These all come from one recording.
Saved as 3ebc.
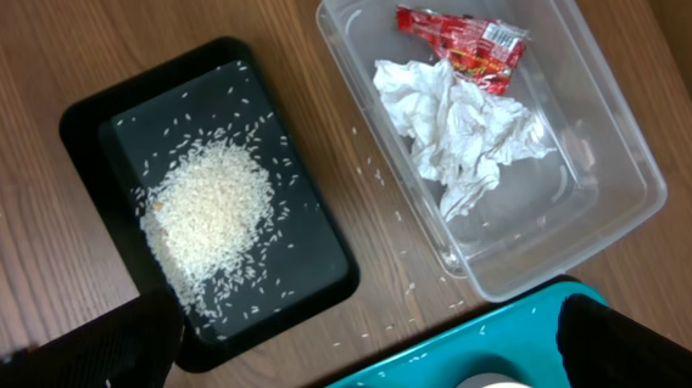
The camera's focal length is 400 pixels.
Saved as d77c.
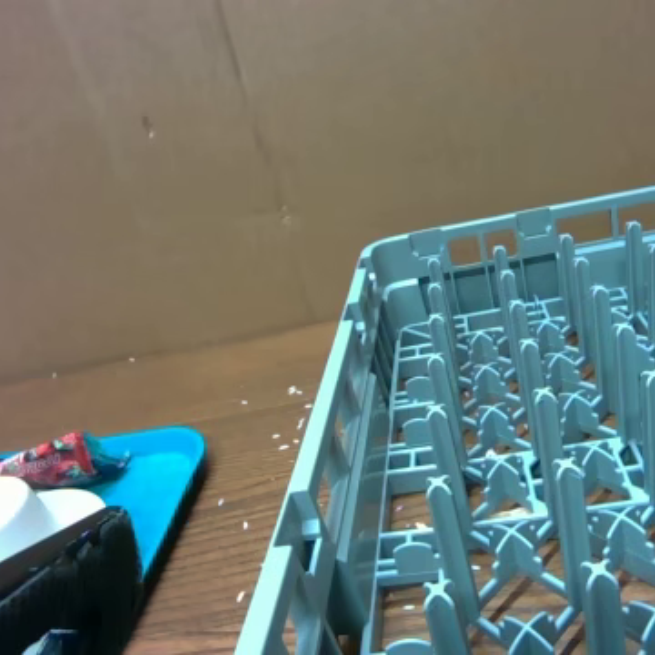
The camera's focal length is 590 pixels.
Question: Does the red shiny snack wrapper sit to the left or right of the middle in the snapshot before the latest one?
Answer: Right

